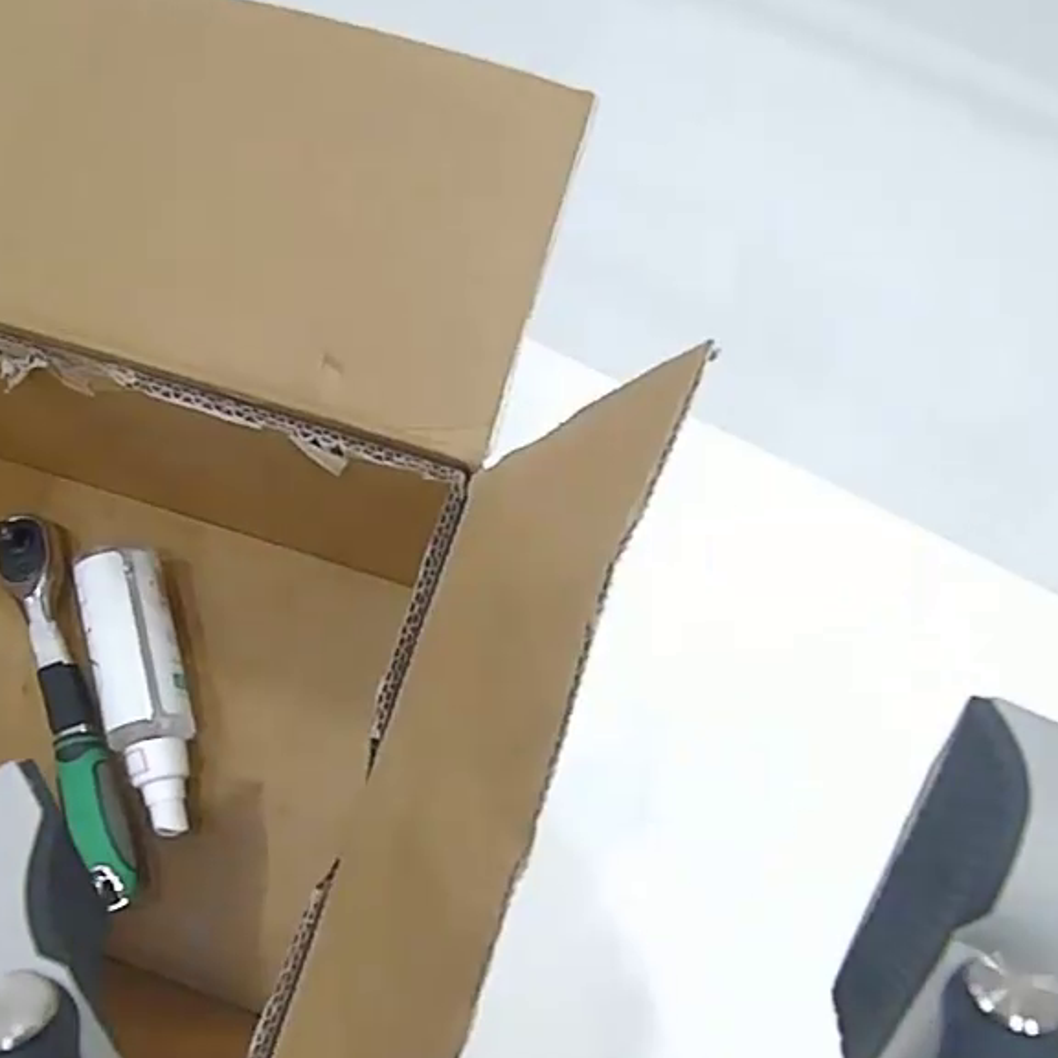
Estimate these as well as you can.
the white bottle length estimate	0.134 metres
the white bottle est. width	0.040 metres
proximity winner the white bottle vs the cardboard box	the cardboard box
